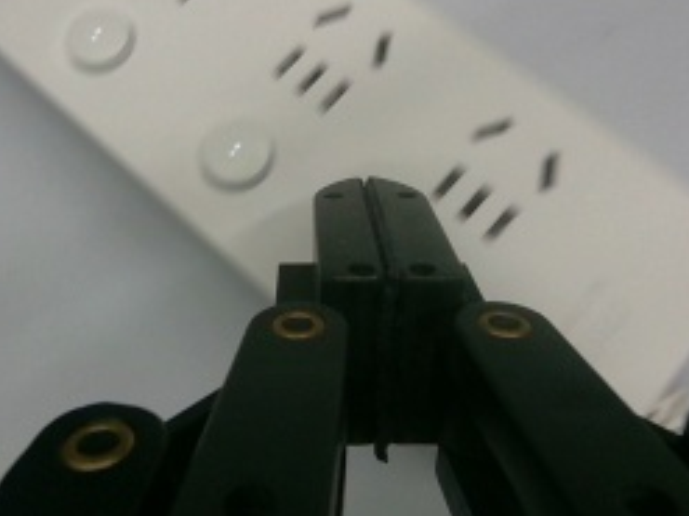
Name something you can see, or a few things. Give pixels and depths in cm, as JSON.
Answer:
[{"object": "round button", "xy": [235, 154], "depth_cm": 12.4}, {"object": "strip", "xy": [288, 79], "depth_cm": 13.0}]

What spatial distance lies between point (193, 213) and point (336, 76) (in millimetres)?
42

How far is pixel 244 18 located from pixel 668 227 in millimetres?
98

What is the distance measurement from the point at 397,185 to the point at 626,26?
9.2 cm

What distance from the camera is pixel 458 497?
8.0cm

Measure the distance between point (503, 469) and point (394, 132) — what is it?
0.252 feet

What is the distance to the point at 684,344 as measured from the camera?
0.110 meters

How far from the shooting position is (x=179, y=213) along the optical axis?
123 millimetres

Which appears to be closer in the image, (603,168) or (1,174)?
(603,168)

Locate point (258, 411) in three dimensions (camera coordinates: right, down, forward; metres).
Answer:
(-0.009, 0.016, 0.061)

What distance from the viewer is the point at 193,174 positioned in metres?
0.125

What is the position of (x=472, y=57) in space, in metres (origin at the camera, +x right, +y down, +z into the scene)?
(0.027, -0.042, 0.128)

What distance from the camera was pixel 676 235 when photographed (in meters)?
0.115

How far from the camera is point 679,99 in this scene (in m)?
0.155

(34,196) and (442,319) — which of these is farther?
(34,196)

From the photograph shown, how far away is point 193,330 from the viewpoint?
0.478ft

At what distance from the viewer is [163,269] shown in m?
0.150

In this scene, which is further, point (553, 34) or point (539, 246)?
point (553, 34)
